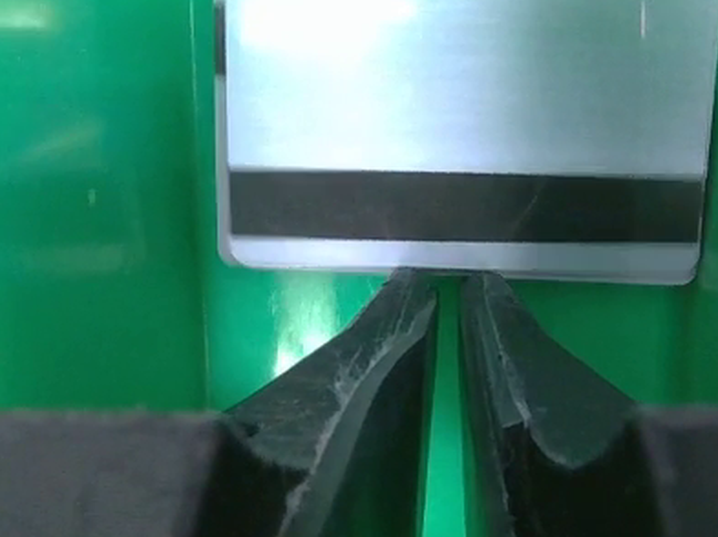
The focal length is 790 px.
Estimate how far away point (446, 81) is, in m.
0.137
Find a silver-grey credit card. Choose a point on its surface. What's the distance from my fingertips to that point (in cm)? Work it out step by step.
Where the fingertips would meet: at (444, 289), depth ~ 14.9 cm
Silver-grey credit card: at (466, 105), depth ~ 13.8 cm
Ahead = object depth - fingertip depth = 13.8 - 14.9 = -1.1 cm
Right of the fingertips ~ 0.4 cm
Down from the fingertips ~ -3.3 cm
Distance = sqrt(ahead**2 + right**2 + down**2) = sqrt((-1.1)**2 + 0.4**2 + (-3.3)**2) = 3.5 cm
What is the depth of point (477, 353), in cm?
10.7
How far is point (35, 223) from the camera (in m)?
0.098
